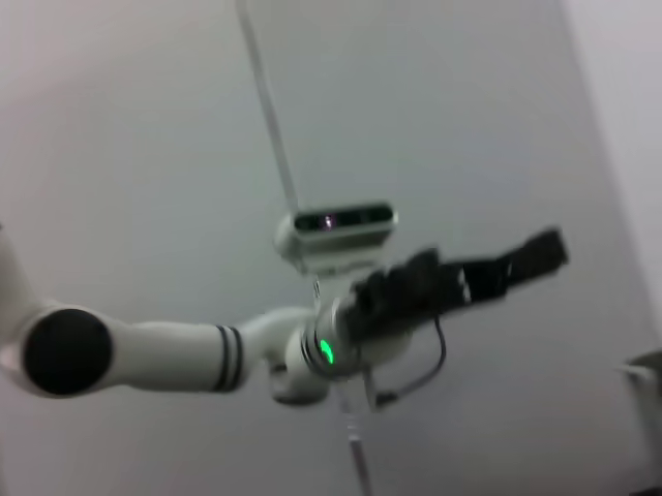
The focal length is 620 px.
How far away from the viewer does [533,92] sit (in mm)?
798

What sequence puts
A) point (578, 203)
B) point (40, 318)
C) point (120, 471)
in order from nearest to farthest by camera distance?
point (40, 318)
point (120, 471)
point (578, 203)

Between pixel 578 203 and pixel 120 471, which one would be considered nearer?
pixel 120 471

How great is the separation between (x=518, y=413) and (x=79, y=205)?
21.83 inches

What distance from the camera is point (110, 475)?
0.67m

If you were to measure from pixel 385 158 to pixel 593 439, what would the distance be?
1.367 feet

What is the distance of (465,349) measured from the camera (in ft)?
2.42

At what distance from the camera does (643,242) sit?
78.7 cm

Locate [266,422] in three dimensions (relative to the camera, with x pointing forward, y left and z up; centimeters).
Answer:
(69.6, 8.0, -19.1)

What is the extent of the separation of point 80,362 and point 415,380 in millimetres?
409

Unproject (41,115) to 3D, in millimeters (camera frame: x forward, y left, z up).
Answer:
(708, 331, 151)

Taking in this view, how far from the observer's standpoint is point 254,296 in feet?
2.32

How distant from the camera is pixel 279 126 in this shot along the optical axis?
0.74m

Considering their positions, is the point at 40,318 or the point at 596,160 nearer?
the point at 40,318

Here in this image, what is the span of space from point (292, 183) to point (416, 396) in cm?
28.6

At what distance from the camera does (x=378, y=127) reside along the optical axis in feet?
2.49

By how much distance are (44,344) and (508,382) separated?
52.1 cm

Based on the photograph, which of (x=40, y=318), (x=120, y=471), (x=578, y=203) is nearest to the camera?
(x=40, y=318)

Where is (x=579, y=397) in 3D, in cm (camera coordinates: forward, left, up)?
(75.3, -28.8, -17.6)

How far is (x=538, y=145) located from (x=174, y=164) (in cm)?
44.4

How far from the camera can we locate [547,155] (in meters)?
0.79

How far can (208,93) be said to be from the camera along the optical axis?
2.420 feet
